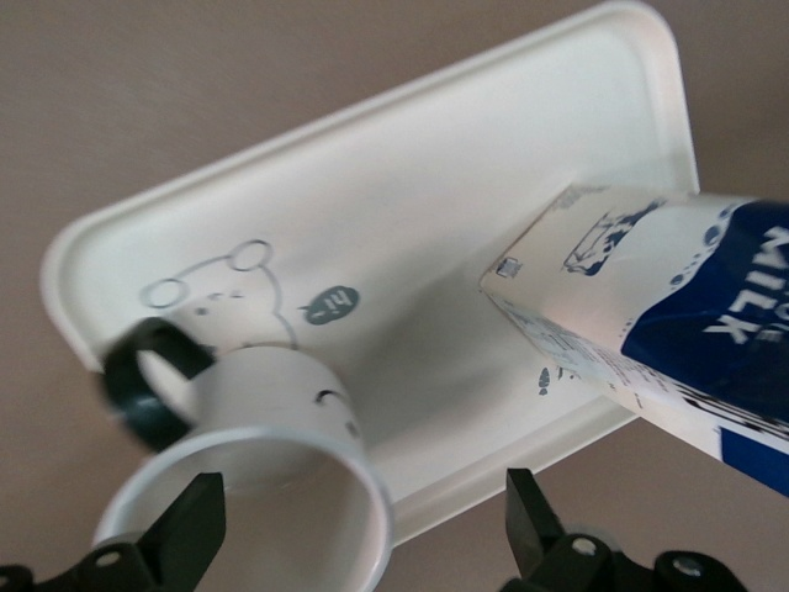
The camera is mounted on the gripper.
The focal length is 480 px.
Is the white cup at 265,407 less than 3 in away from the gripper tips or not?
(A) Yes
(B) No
A
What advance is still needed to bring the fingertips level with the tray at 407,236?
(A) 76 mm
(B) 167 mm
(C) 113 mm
A
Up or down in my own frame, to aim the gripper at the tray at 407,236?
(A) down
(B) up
B
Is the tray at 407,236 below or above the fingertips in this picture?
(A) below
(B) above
B
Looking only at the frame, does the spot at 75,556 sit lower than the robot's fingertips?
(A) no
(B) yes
B
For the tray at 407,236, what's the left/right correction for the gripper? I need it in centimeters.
right: 1.5 cm
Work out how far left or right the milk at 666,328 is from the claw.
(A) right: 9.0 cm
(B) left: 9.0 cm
A
